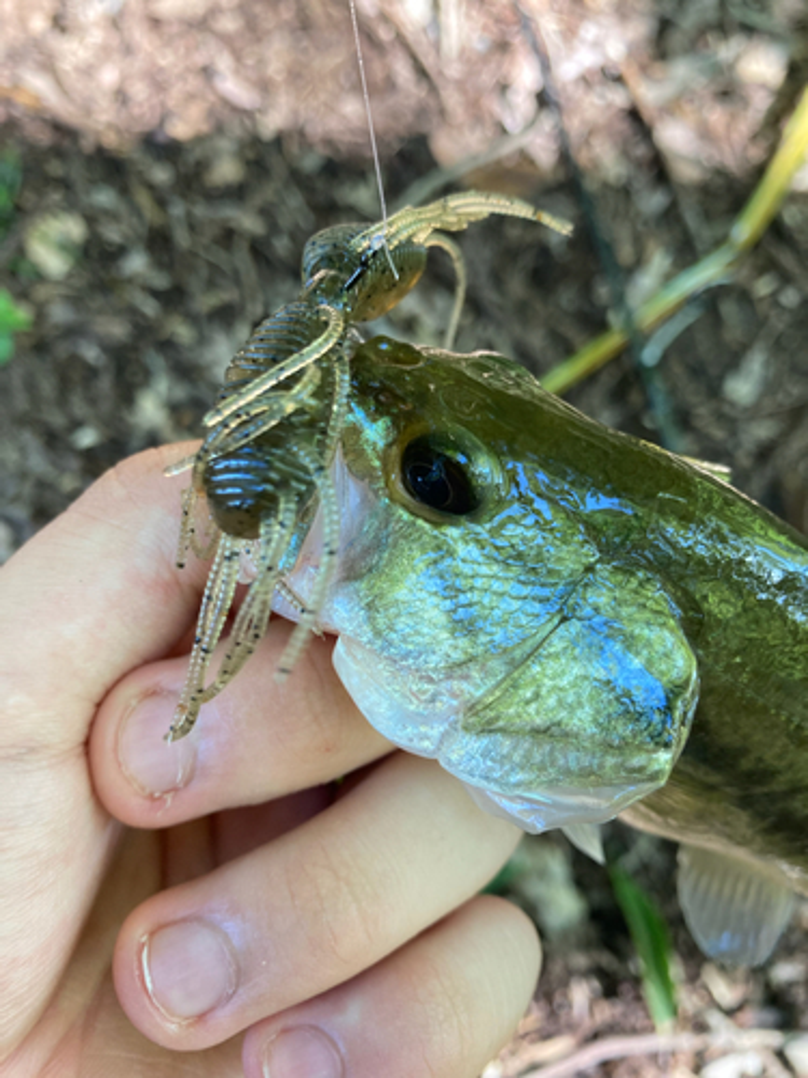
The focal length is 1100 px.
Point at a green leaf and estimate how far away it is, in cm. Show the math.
Location: (647, 945)
Edge pixels: (617, 865), (671, 1025)
Size in pixels = sqrt((671 - 617)^2 + (1025 - 865)^2) = 169 px
True size ≈ 4.9 cm
Distance = focal length * true size / size in pixels = 1100 * 4.9 / 169 = 31.9 cm
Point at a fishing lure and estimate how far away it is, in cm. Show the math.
Location: (298, 425)
Edge pixels: (169, 736), (401, 210)
Size in pixels = sqrt((401 - 169)^2 + (736 - 210)^2) = 575 px
True size ≈ 6.9 cm
Distance = focal length * true size / size in pixels = 1100 * 6.9 / 575 = 13.2 cm
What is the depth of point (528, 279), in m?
0.343
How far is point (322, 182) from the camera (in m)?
0.327
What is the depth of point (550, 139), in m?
0.348
